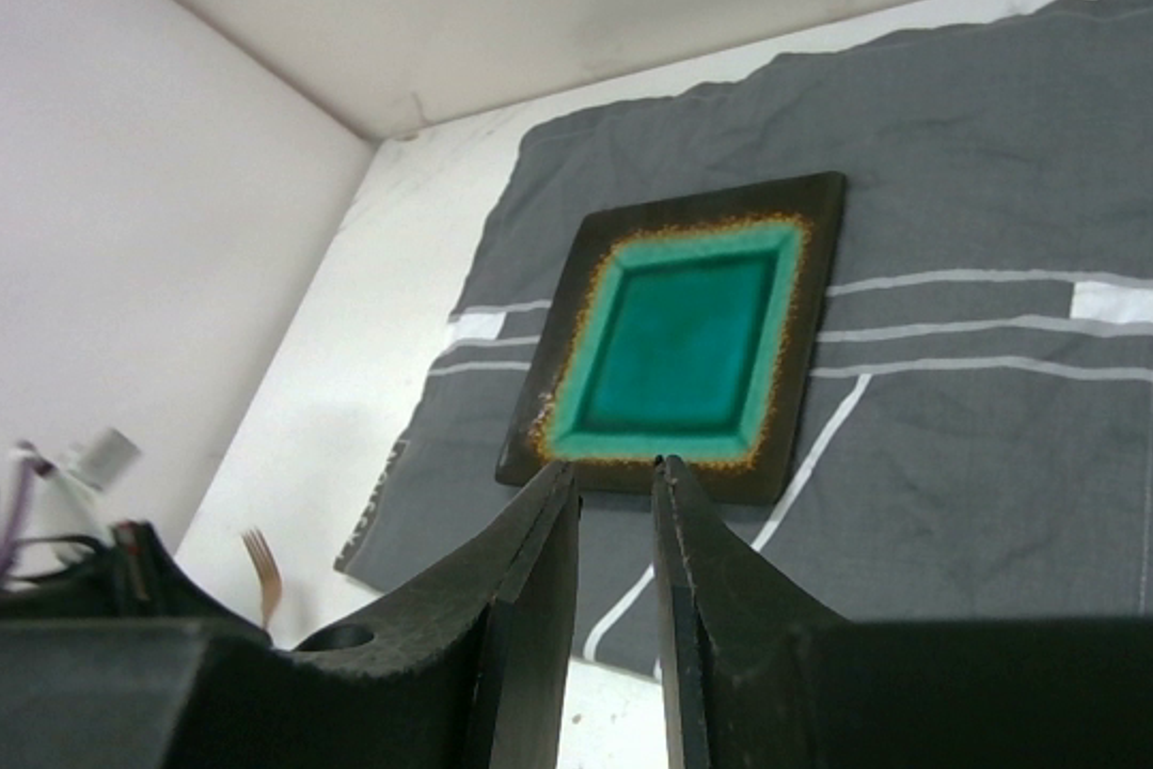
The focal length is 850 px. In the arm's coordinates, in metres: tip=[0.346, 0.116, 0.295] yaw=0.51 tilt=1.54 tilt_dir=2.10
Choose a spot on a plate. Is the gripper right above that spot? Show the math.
Plate: at (684, 338)
Spot straight below the gripper: (1011, 760)
Gap right in the image ≈ -0.127 m
Gap up in the image ≈ 0.257 m
Image right, in the arm's axes = (cos(yaw), sin(yaw)) = (cos(0.51), sin(0.51)) = (0.873, 0.488)
Image up, in the arm's axes = (-sin(yaw), cos(yaw)) = (-0.488, 0.873)
Move = gap right × image right + gap up × image up = -0.127 × (0.873, 0.488) + 0.257 × (-0.488, 0.873) = (-0.236, 0.162) m
New position = tip + move = (0.346, 0.116) + (-0.236, 0.162) = (0.110, 0.278) m
Distance to move = √((-0.236)² + 0.162²) = 0.286 m
Lined up (within 0.02 m)? 0.286 ≥ 0.02, so no
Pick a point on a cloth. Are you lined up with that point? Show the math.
Cloth: at (983, 274)
Spot straight below the gripper: (1011, 760)
Gap right in the image ≈ 0.048 m, after correcting for the viewing angle (in raw pixels, the point is left of the landing spot)
Gap up in the image ≈ 0.214 m
Image right, in the arm's axes = (cos(yaw), sin(yaw)) = (cos(0.51), sin(0.51)) = (0.873, 0.488)
Image up, in the arm's axes = (-sin(yaw), cos(yaw)) = (-0.488, 0.873)
Move = gap right × image right + gap up × image up = 0.048 × (0.873, 0.488) + 0.214 × (-0.488, 0.873) = (-0.063, 0.210) m
New position = tip + move = (0.346, 0.116) + (-0.063, 0.210) = (0.283, 0.326) m
Distance to move = √((-0.063)² + 0.210²) = 0.219 m
Lined up (within 0.02 m)? 0.219 ≥ 0.02, so no
